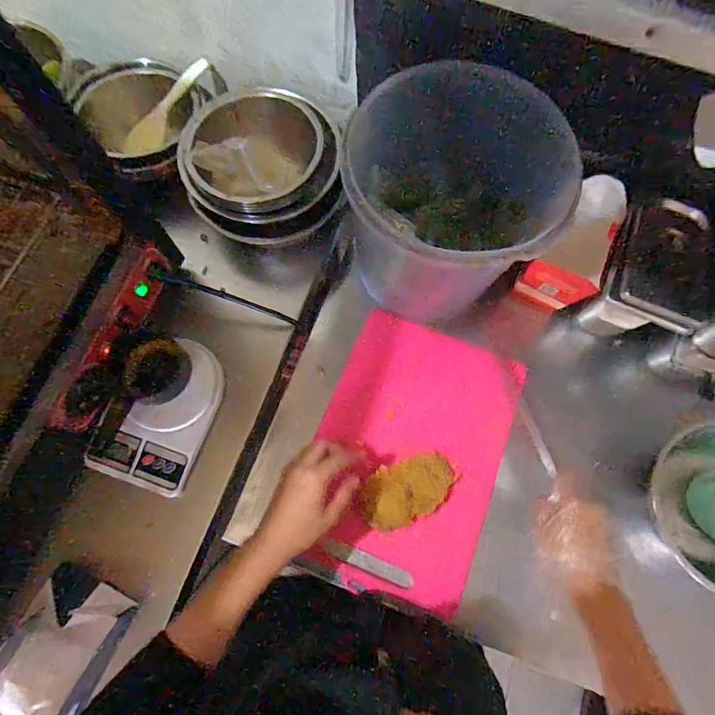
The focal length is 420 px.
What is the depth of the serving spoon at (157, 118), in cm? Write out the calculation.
Edge pixels: (210, 64), (126, 155)
Actual size across the line of sight: about 18.6 cm
Size in pixels = sqrt((210 - 126)^2 + (155 - 64)^2) = 124 px
Depth = focal length * actual size / size in pixels = 420 * 18.6 / 124 = 63.0 cm
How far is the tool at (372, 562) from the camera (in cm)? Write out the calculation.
Edge pixels: (320, 542), (413, 583)
Actual size across the line of sight: about 12.7 cm
Size in pixels = sqrt((413 - 320)^2 + (583 - 542)^2) = 102 px
Depth = focal length * actual size / size in pixels = 420 * 12.7 / 102 = 52.3 cm
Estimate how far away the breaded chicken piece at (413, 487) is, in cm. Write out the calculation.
Edge pixels: (358, 507), (457, 476)
Actual size across the line of sight: about 13.4 cm
Size in pixels = sqrt((457 - 358)^2 + (507 - 476)^2) = 104 px
Depth = focal length * actual size / size in pixels = 420 * 13.4 / 104 = 54.1 cm
